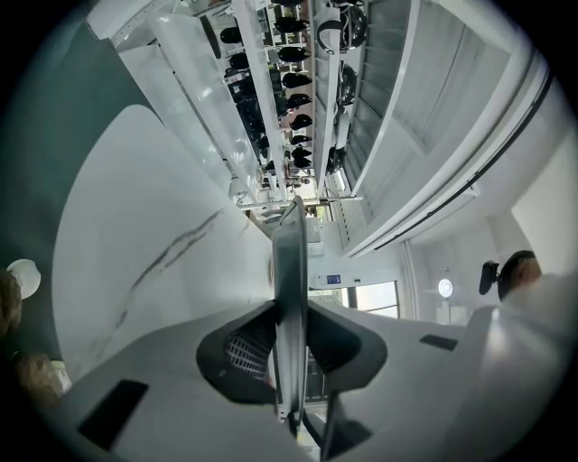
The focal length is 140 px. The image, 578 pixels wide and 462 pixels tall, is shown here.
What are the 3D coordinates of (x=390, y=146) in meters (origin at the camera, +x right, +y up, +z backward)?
(1.926, 1.634, -1.939)

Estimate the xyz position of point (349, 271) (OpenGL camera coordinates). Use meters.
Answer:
(2.078, -1.277, -4.312)

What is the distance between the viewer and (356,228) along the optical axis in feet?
13.048

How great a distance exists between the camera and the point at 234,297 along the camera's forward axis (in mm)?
243

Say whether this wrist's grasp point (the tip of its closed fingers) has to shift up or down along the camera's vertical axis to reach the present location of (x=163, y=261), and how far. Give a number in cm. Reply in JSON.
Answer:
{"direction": "up", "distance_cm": 2.6}

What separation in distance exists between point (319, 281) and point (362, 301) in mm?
1715

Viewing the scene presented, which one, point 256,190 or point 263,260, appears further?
point 256,190

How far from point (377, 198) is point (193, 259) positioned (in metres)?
3.437

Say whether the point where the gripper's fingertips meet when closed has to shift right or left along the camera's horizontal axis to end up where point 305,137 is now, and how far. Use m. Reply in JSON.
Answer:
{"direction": "right", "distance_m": 0.215}

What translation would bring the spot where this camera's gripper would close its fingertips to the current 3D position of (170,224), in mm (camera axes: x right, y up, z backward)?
(-130, 63, -7)

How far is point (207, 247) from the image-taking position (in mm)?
180

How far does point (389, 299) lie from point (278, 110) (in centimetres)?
595.1

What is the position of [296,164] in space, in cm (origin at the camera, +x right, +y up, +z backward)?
(12.9, 99.2, -183.4)

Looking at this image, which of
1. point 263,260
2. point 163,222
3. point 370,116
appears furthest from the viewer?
point 370,116

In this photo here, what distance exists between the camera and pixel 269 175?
2185 mm

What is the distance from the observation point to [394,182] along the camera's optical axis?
205.5 centimetres

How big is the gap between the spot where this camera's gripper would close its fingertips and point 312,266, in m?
4.536

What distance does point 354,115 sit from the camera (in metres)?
1.174

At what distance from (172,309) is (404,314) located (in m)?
6.136

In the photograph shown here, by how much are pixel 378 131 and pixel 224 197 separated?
1.290 meters

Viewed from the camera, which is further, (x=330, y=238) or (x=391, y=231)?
(x=330, y=238)

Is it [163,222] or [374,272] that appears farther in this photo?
[374,272]

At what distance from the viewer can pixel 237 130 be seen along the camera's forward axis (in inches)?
46.15

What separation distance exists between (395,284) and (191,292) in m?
5.919

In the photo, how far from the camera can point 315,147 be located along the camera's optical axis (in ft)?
4.788

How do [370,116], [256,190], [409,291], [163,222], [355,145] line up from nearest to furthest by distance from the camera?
1. [163,222]
2. [370,116]
3. [355,145]
4. [256,190]
5. [409,291]

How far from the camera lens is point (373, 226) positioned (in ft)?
8.304
